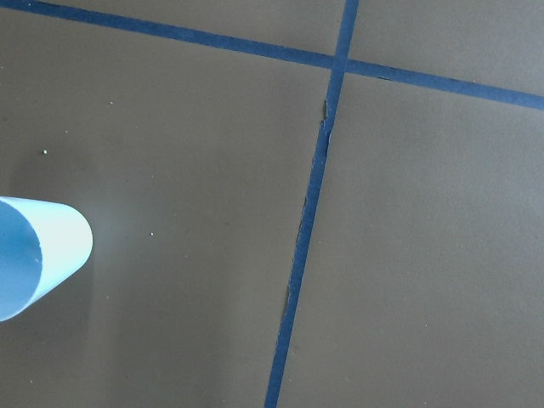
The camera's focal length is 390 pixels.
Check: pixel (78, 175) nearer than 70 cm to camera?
Yep
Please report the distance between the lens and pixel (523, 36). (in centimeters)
Approximately 29.9 cm
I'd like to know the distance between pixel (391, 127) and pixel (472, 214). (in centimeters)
Approximately 9.4 cm
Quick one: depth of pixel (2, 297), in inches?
Approximately 10.2 in
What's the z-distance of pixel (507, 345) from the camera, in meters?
Approximately 0.314 m
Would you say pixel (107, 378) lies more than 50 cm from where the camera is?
Nope
